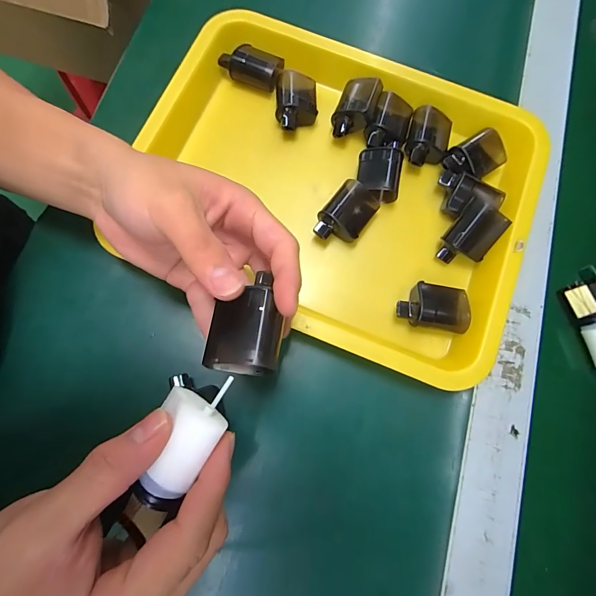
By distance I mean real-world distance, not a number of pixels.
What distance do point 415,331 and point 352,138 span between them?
187 millimetres

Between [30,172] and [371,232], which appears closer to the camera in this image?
[30,172]

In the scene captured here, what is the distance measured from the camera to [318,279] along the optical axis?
30.0 centimetres

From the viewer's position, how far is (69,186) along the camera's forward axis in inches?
8.61

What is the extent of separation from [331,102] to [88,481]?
0.37 meters

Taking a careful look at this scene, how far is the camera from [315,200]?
319 mm

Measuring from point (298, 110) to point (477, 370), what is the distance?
0.876 feet

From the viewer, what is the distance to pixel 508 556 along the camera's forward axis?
0.847ft

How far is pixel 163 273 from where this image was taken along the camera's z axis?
221 mm

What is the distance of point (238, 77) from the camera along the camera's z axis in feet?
1.09

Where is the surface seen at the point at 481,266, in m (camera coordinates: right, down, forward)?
(0.157, -0.027, 0.299)

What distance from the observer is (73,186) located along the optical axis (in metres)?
0.22

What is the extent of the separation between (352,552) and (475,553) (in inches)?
3.60

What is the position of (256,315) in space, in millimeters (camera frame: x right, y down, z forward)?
(-22, 10, 189)

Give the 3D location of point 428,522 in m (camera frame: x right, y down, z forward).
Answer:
(0.098, 0.168, 0.261)

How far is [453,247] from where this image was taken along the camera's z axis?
29.2cm

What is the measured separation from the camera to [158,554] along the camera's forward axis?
132mm

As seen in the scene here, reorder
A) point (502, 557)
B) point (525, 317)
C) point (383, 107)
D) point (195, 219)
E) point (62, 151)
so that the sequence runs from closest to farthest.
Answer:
1. point (195, 219)
2. point (62, 151)
3. point (502, 557)
4. point (525, 317)
5. point (383, 107)

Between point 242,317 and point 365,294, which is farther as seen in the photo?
point 365,294

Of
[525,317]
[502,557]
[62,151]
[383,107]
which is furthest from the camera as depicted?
[383,107]

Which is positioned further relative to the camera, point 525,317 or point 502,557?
point 525,317

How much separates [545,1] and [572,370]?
1.510ft

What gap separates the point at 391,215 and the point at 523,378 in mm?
177
